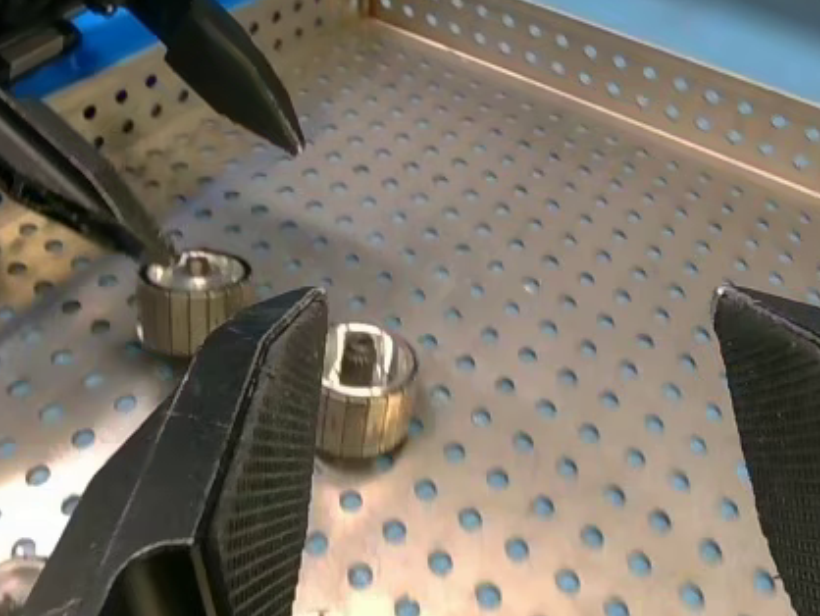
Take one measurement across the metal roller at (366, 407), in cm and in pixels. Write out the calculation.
Real size ≈ 3.8 cm
Endpoints: (361, 458), (375, 326)
Apparent size = sqrt((375 - 361)^2 + (458 - 326)^2) = 133 px
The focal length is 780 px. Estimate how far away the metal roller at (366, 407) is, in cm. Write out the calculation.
Distance from the camera = focal length * real size / apparent size = 780 * 3.8 / 133 = 22.3 cm
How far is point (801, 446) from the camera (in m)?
0.08
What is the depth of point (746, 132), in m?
0.33
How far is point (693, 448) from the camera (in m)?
0.23
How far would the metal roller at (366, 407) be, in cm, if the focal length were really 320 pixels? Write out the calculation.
Distance from the camera = focal length * real size / apparent size = 320 * 3.8 / 133 = 9.1 cm
